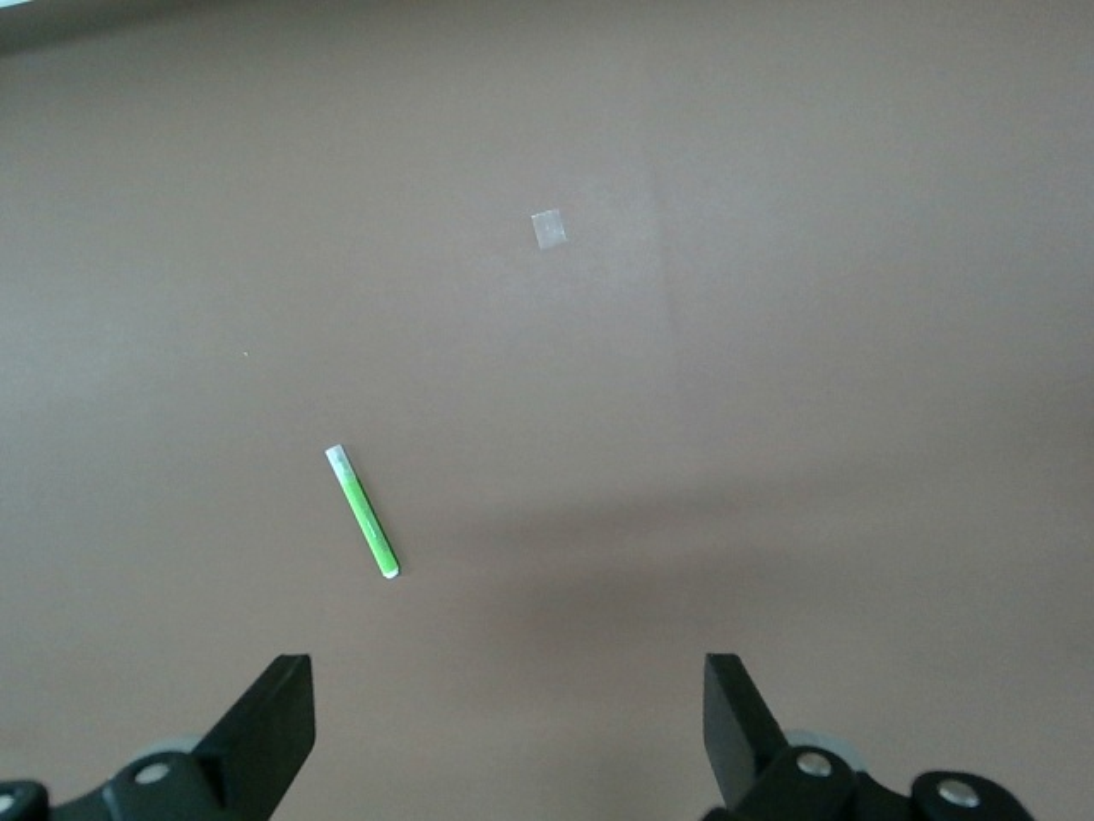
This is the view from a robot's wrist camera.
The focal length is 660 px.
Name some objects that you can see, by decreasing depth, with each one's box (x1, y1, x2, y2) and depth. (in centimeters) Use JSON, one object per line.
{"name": "green marker", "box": [325, 445, 400, 578], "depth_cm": 61.0}
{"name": "white tape piece", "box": [532, 209, 568, 250], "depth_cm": 56.8}

